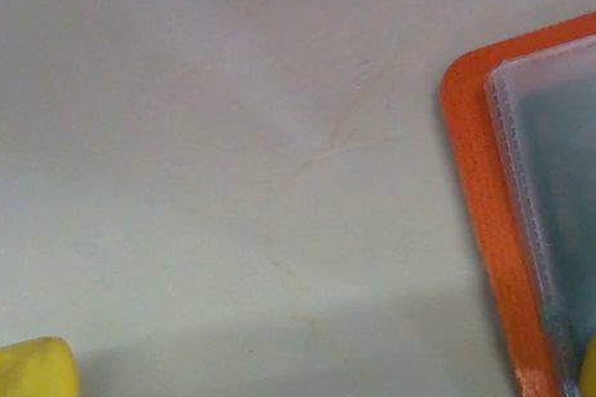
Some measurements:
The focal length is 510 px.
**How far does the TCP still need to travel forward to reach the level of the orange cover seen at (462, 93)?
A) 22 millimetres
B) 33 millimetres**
A

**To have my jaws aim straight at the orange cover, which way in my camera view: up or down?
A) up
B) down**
A

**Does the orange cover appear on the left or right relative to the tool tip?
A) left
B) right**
B

